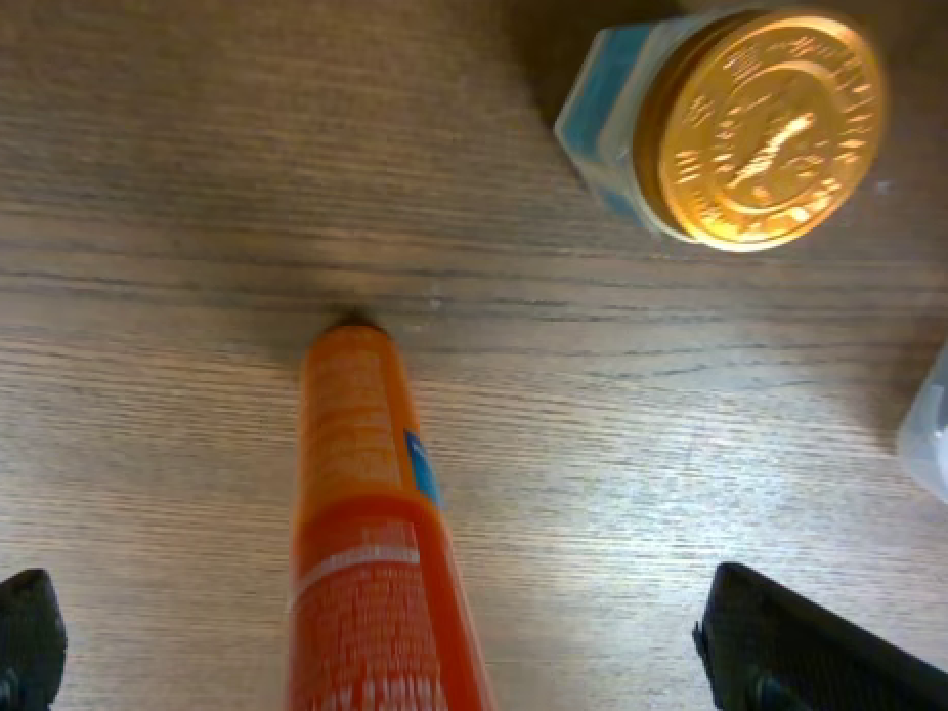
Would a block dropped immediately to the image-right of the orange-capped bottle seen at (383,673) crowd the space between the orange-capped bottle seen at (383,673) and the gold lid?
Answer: yes
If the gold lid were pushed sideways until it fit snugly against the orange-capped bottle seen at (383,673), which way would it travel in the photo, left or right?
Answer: left
